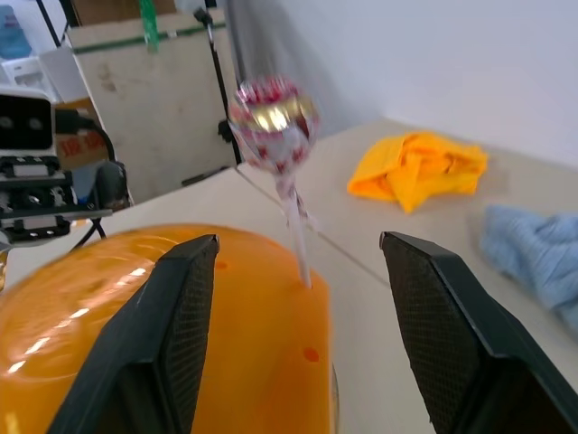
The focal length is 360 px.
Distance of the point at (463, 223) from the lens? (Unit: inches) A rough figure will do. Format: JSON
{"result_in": 18}
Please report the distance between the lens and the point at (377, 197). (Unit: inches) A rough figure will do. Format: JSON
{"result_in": 20}
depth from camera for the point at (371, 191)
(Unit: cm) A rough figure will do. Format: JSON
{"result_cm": 52}
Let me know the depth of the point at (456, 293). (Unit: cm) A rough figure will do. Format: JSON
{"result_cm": 6}
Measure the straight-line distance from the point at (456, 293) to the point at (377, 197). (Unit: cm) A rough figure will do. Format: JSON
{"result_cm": 47}
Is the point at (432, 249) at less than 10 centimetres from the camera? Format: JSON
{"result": true}
